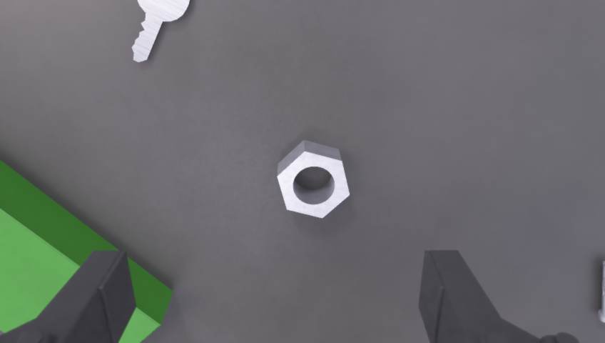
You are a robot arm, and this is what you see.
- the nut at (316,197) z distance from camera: 24.0 cm
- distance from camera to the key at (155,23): 21.1 cm
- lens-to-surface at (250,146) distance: 23.9 cm
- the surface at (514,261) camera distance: 27.0 cm
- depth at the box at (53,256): 22.7 cm
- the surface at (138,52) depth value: 21.6 cm
